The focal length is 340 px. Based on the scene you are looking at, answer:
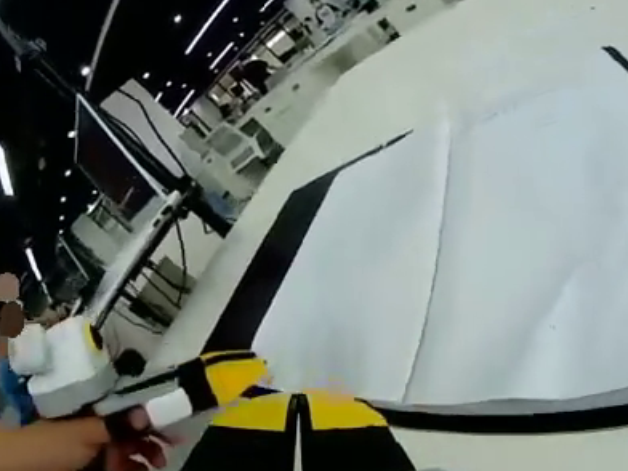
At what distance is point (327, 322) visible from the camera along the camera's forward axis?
0.24 metres

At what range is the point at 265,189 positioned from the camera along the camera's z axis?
0.68 meters

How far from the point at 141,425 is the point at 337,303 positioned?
170 millimetres

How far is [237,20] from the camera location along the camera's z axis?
486.6cm

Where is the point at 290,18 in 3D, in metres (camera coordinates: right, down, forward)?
(-0.347, -3.862, 5.122)

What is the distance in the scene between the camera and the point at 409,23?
1887 millimetres

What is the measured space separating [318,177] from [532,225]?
1.215 ft

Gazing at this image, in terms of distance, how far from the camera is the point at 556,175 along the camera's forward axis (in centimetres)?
16.7

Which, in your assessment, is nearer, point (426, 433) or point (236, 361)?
point (426, 433)

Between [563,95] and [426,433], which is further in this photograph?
[563,95]

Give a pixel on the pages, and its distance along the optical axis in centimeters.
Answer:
(566, 255), 13.3 centimeters

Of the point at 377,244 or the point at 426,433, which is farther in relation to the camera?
the point at 377,244

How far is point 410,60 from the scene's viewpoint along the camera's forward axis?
2.034 ft

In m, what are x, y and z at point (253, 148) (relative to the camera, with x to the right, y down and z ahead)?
(-0.566, -0.839, 3.134)

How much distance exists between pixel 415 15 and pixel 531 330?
233.8cm

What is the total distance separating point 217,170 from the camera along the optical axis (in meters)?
3.51

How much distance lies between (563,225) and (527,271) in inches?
1.34

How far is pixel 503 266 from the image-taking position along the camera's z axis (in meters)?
0.16
